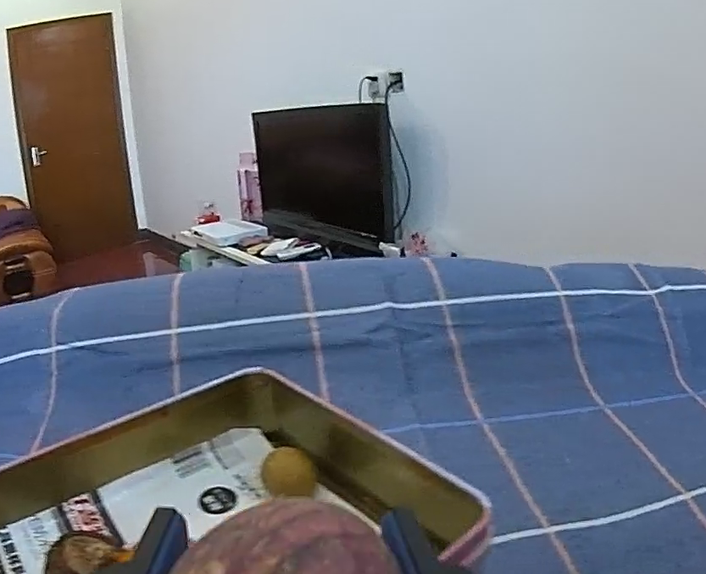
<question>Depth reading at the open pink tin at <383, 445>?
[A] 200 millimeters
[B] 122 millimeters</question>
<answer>[A] 200 millimeters</answer>
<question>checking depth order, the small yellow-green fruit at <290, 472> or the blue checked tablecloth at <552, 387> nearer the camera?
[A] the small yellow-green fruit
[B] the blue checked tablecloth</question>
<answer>[A] the small yellow-green fruit</answer>
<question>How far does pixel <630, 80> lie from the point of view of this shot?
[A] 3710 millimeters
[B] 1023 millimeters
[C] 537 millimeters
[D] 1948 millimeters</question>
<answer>[B] 1023 millimeters</answer>
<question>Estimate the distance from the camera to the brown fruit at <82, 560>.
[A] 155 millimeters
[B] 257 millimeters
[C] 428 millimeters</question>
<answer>[A] 155 millimeters</answer>
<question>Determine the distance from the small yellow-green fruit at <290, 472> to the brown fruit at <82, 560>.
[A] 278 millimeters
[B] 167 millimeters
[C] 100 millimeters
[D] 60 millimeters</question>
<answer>[C] 100 millimeters</answer>
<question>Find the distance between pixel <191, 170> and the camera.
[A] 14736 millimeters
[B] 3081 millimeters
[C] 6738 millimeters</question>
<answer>[B] 3081 millimeters</answer>
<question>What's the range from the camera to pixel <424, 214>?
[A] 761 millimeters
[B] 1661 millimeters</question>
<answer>[B] 1661 millimeters</answer>
